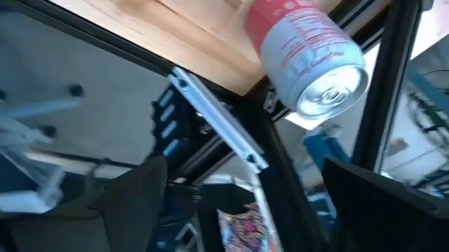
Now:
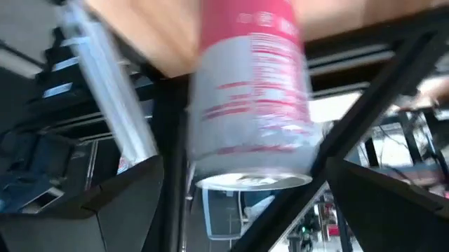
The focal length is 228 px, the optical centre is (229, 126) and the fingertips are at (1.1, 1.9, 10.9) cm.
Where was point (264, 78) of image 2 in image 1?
[304, 29]
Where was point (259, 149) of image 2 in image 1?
[320, 61]
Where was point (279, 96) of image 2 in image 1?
[318, 32]
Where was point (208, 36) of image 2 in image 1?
[259, 35]
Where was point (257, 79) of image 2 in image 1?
[300, 31]
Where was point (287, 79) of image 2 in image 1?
[319, 23]
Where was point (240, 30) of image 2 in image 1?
[277, 18]
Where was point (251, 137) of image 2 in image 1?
[313, 57]
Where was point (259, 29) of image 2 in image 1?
[288, 11]
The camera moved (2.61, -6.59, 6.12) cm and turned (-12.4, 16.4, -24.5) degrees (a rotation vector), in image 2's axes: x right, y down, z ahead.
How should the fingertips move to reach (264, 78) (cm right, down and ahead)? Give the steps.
Match in image 1: (304, 29)
Lens distortion: small
Corrected for the turn = (304, 29) rotated by (12.4, -16.4, 24.5) degrees = (286, 5)
Parallax in y = 5 - 78 = -73 px
Pixels from centre = 5 - 126 = -121 px
Depth = (focal length · move down - pixels from centre · move ahead) / parallax = (228 · (-6.59) - (-121) · 6.12) / (-73) = (-1502.52 - (-740.52)) / (-73) = -762 / (-73) = 10.4 cm
Right of the camera = (x - centre x) · depth / focal length = (264 - 229) · 10.4 / 228 = 1.6 cm
Down from the camera = (y - centre y) · depth / focal length = (78 - 126) · 10.4 / 228 = -2.2 cm
From the fingertips = (right, down, depth) - fingertips = (1.6, -2.2, 10.4) - (1.1, 1.9, 10.9) = (0.5, -4.1, -0.5) cm
Is that point where the fingertips would close? no
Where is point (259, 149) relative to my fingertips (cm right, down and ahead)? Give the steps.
Match in image 1: (320, 61)
Lens distortion: small
Corrected for the turn = (320, 61) rotated by (12.4, -16.4, 24.5) degrees = (284, 44)
Parallax in y = 44 - 149 = -105 px
Pixels from centre = 44 - 126 = -82 px
Depth = (focal length · move down - pixels from centre · move ahead) / parallax = (228 · (-6.59) - (-82) · 6.12) / (-105) = (-1502.52 - (-501.84)) / (-105) = -1000.68 / (-105) = 9.5 cm
Right of the camera = (x - centre x) · depth / focal length = (259 - 229) · 9.5 / 228 = 1.2 cm
Down from the camera = (y - centre y) · depth / focal length = (149 - 126) · 9.5 / 228 = 1.0 cm
From the fingertips = (right, down, depth) - fingertips = (1.2, 1.0, 9.5) - (1.1, 1.9, 10.9) = (0.1, -0.9, -1.4) cm
Is that point where the fingertips would close? maybe
